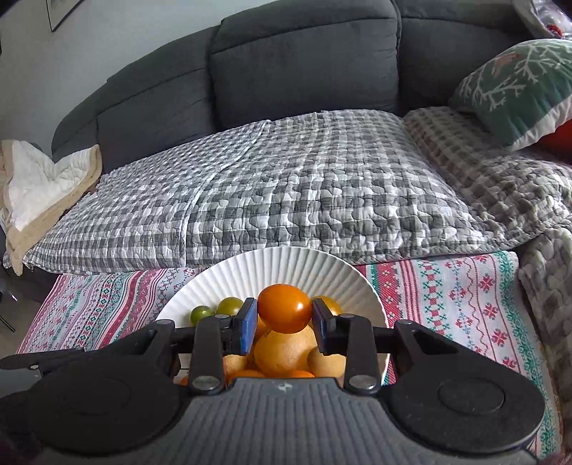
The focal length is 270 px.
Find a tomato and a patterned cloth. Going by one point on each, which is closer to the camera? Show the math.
Tomato: pixel (285, 309), depth ~ 13.4 cm
Patterned cloth: pixel (469, 299), depth ~ 19.6 cm
Depths: 13.4 < 19.6
Closer: tomato
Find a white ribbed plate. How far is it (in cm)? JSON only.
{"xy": [318, 273], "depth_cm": 24.2}
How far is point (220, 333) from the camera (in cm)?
8.2
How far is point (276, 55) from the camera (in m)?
0.600
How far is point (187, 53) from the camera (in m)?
0.711
